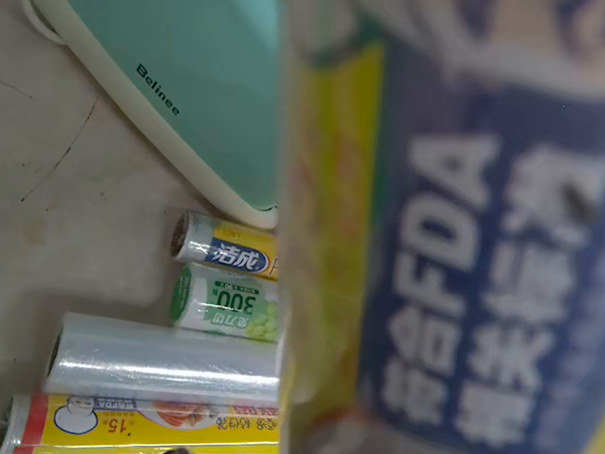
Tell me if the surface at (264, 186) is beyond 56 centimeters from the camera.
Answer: No.
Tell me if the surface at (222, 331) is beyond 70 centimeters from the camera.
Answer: No.
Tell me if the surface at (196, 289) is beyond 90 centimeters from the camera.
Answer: No.
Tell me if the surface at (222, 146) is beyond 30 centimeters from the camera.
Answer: Yes.
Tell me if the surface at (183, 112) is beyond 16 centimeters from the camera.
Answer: Yes.
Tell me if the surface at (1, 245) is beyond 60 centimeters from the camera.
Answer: No.
